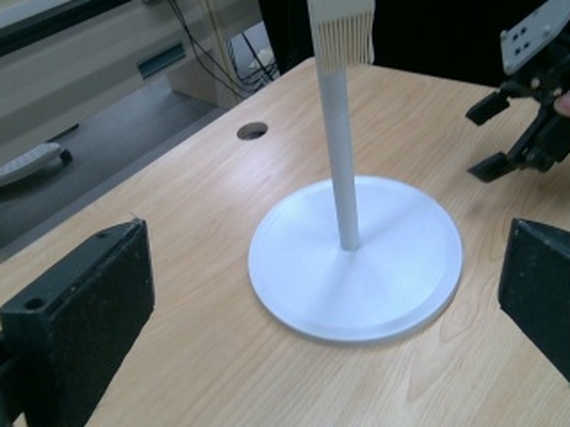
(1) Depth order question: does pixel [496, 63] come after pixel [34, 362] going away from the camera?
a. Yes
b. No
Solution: a
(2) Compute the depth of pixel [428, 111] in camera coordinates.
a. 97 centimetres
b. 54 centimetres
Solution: b
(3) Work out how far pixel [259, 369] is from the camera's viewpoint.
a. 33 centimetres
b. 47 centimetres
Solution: a
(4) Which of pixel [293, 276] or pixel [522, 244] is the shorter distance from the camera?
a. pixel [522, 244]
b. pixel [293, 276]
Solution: a
